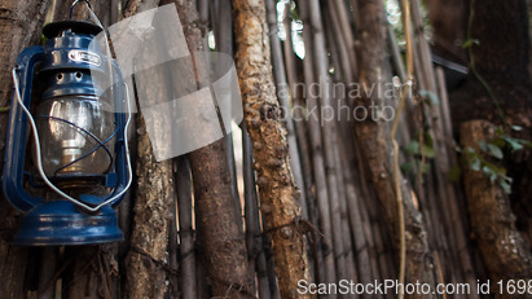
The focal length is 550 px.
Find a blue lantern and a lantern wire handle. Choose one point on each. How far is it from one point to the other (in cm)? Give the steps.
Blue lantern: at (67, 140), depth ≈ 60.4 cm
Lantern wire handle: at (38, 149), depth ≈ 56.3 cm
Gap across the image ≈ 1.8 cm
Depth gap = 60.4 − 56.3 = 4.1 cm
Distance = √(gap across the image² + depth gap²) = √(1.8² + 4.1²) = 4.5 cm
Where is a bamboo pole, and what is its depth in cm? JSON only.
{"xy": [311, 105], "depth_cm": 97.8}
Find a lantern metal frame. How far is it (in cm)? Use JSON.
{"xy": [23, 127], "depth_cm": 58.9}
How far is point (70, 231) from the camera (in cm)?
56.8
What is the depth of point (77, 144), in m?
0.604
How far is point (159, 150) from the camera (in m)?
0.763
